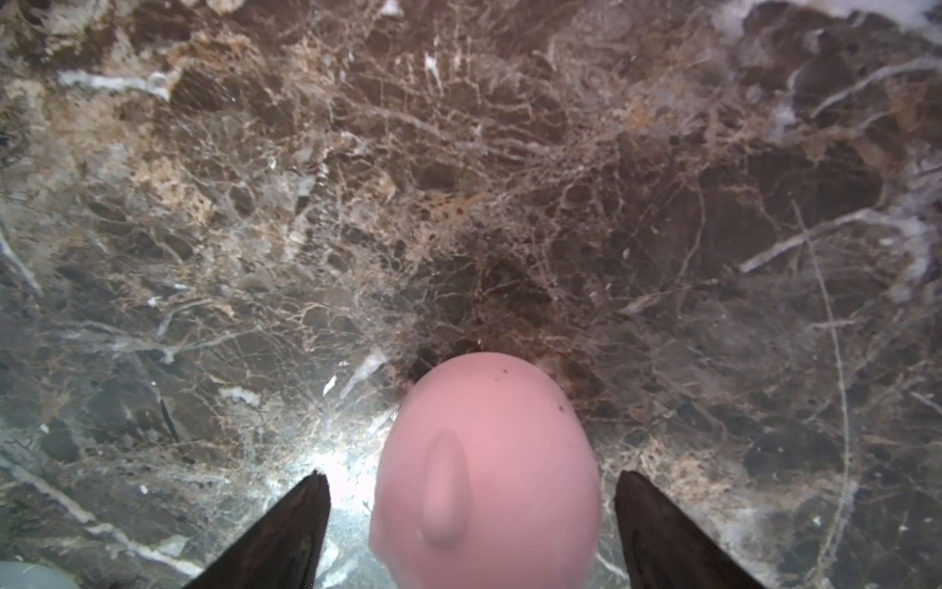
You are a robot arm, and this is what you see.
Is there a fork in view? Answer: No, there isn't.
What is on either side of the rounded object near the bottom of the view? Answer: A dark gripper finger is on each side of it.
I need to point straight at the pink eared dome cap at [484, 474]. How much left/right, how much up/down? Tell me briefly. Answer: Slide 0.003 m right and 0.024 m up.
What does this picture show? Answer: A smooth, rounded pink object with a raised bump sits between two dark gripper fingers over a brown marble-patterned surface, with part of a pale object in the bottom left corner.
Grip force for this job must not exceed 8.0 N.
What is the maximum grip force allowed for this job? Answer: The maximum grip force allowed is 8.0 N.
